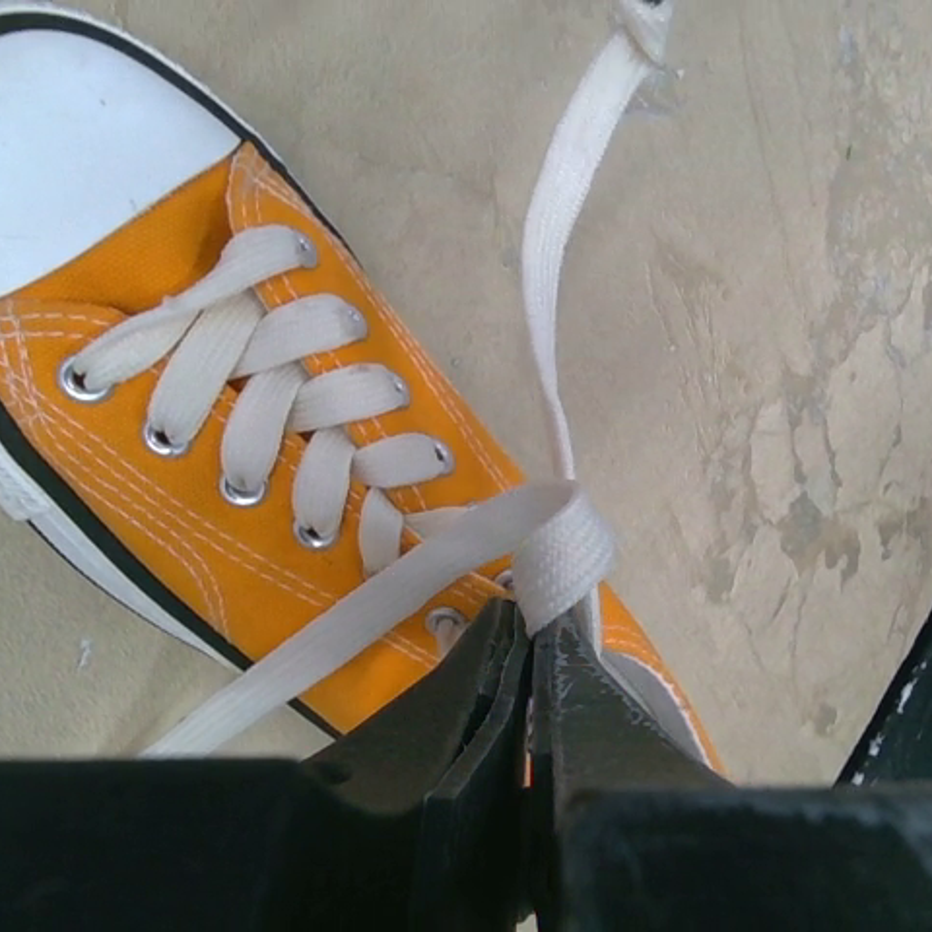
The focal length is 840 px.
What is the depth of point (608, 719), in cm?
8.8
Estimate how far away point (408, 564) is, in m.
0.16
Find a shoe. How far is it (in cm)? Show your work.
Pixel: (185, 393)
Opposite edges: (66, 559), (407, 330)
Apparent size = √((407 − 66)² + (559 − 330)²) = 411 px
Real size ≈ 8.3 cm
Depth = focal length × real size ÷ apparent size = 840 × 8.3 ÷ 411 = 17.0 cm
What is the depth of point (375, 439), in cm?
16.7
